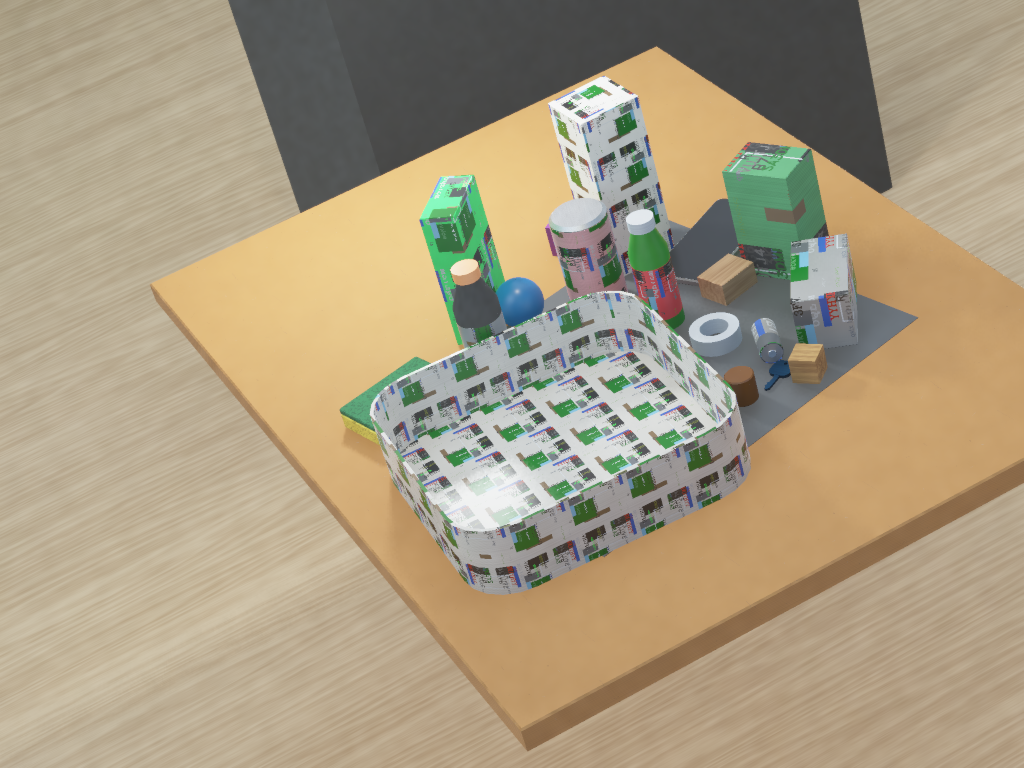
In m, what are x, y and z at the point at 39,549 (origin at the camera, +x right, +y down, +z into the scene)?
(-0.733, 0.257, 3.946)

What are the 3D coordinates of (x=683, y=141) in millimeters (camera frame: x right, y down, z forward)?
(210, -297, 3121)

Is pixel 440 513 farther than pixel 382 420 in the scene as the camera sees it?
No

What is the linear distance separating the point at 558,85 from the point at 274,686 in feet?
3.263

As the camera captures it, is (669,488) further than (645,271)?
No

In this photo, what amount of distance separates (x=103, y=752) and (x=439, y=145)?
100.8cm

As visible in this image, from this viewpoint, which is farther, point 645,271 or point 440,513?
point 645,271

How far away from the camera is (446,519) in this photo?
247.8 centimetres

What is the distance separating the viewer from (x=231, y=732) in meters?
3.483

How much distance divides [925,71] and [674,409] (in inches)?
77.84

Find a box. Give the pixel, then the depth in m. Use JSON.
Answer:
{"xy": [459, 236], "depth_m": 2.778}

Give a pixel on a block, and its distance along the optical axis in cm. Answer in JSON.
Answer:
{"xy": [727, 279], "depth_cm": 279.9}

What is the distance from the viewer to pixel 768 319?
2724mm

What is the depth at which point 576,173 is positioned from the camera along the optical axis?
2.869 meters

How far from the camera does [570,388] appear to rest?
108.10 inches

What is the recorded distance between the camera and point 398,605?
3.620 meters

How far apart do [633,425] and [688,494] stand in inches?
6.70

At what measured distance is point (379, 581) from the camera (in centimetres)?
367.5

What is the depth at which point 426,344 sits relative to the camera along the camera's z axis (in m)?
2.891
